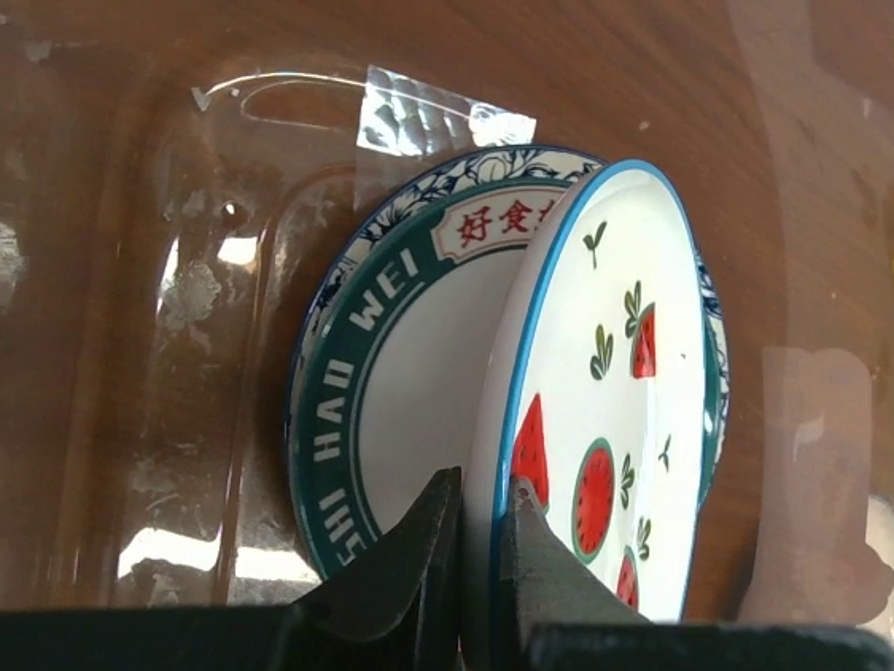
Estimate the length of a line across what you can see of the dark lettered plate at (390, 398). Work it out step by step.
Physical span ≈ 15.6 cm
Edges: (310, 550), (496, 148)
Span in pixels = sqrt((496 - 310)^2 + (550 - 148)^2) = 443 px
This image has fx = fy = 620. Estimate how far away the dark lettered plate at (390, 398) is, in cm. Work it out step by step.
Depth = focal length * physical span / span in pixels = 620 * 15.6 / 443 = 21.8 cm
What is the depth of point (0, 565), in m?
0.185
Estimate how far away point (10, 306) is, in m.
0.179
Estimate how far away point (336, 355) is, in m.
0.204
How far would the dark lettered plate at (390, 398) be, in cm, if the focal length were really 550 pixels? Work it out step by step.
Depth = focal length * physical span / span in pixels = 550 * 15.6 / 443 = 19.4 cm
